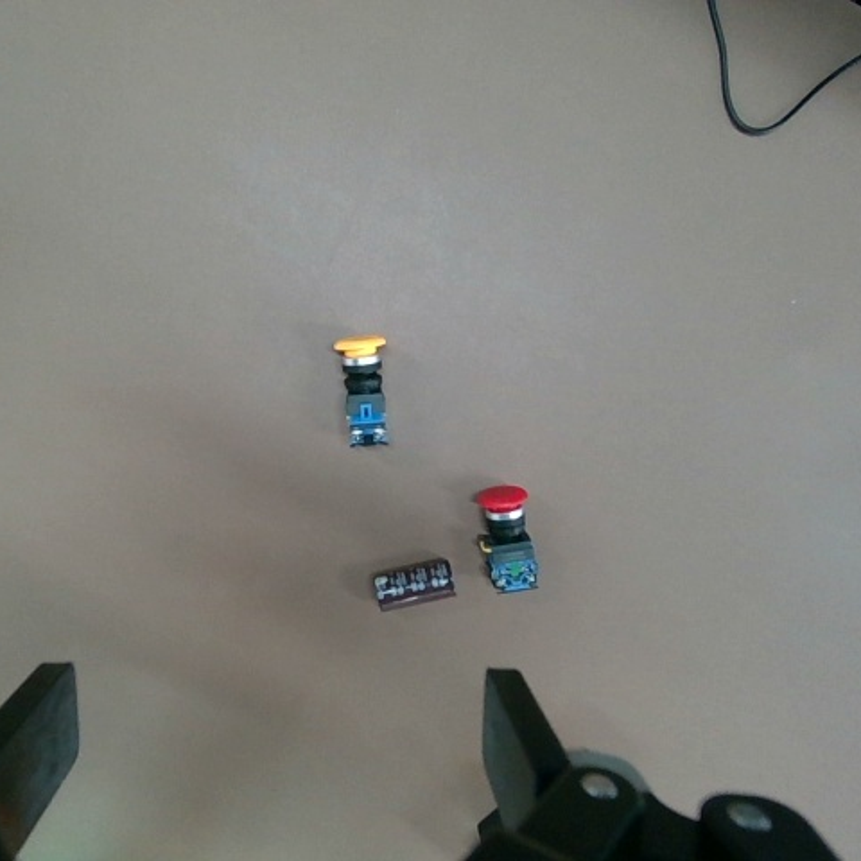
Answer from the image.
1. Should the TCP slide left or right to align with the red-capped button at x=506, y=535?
Right
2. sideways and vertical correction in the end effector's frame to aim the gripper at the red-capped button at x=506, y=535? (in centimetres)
Right 14.9 centimetres and down 6.2 centimetres
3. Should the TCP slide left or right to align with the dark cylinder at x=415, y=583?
Right
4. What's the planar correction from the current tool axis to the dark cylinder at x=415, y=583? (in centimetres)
Right 7.8 centimetres and down 10.0 centimetres
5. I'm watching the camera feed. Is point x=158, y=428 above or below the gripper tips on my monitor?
Above
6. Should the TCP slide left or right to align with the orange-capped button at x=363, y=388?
Right
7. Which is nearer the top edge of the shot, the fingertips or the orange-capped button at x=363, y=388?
The orange-capped button at x=363, y=388
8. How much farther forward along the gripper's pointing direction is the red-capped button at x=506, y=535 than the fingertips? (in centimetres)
36.7 centimetres
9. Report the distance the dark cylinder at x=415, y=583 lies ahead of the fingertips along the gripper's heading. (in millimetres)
366 millimetres
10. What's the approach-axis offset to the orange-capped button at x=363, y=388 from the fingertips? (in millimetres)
362 millimetres
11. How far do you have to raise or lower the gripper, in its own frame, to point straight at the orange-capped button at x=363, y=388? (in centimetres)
Up 5.2 centimetres
